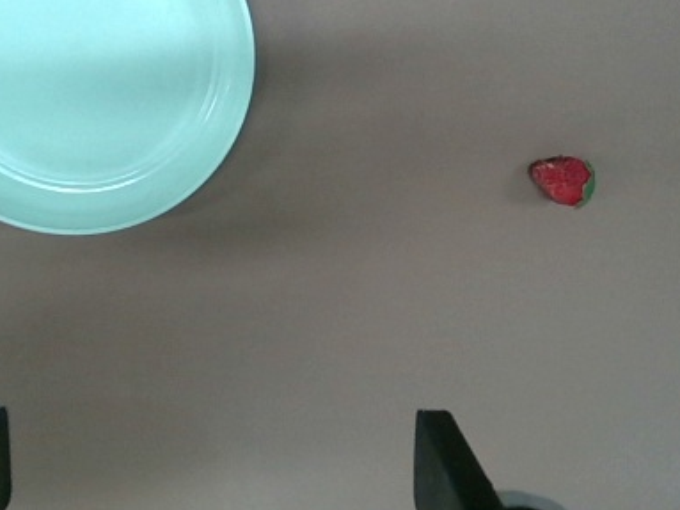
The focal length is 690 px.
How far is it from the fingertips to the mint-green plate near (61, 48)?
265mm
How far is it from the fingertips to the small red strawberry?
325mm
